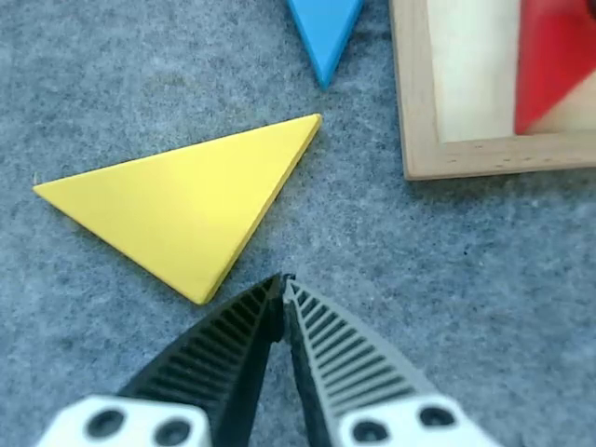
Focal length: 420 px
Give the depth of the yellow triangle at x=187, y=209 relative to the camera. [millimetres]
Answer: 124 mm
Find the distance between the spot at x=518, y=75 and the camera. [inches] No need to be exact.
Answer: 5 in
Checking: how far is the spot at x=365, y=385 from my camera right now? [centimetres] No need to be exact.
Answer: 8 cm
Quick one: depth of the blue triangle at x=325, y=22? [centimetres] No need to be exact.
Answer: 12 cm
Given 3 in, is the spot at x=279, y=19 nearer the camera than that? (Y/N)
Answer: N
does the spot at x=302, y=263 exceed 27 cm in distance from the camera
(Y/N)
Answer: N
